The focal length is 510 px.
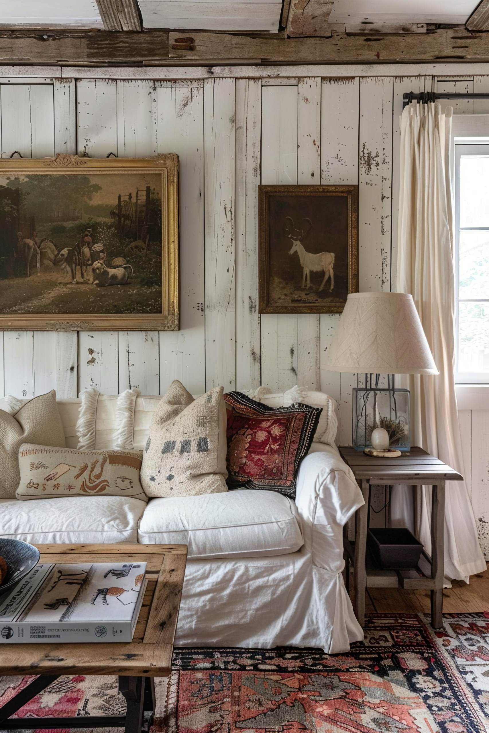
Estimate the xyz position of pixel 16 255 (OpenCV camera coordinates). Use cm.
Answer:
(-121, -59, 272)

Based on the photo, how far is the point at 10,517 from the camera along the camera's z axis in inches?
75.3

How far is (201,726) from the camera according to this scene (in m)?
1.51

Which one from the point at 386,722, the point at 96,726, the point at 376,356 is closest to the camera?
the point at 96,726

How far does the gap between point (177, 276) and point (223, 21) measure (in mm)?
1290

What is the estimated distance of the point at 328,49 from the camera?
2.68m

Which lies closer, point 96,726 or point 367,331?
point 96,726

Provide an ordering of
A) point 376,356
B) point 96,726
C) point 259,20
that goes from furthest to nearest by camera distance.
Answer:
point 259,20 > point 376,356 > point 96,726

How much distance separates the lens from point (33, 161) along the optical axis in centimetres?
268

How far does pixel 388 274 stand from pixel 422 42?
121 centimetres

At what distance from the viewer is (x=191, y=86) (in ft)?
8.93

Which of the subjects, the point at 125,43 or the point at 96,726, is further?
the point at 125,43

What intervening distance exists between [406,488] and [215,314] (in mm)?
1361

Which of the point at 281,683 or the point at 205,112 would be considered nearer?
the point at 281,683

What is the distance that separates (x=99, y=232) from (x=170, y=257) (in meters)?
0.40

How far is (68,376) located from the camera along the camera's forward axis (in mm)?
2779

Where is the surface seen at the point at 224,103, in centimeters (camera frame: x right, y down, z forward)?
(-11, -139, 272)

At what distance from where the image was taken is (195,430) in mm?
2180

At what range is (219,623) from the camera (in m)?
1.89

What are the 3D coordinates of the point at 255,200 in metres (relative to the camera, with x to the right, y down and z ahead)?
(0.06, -0.89, 2.75)

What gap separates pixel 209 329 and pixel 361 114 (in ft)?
4.60

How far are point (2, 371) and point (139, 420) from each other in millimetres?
887

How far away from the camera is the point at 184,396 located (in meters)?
2.41
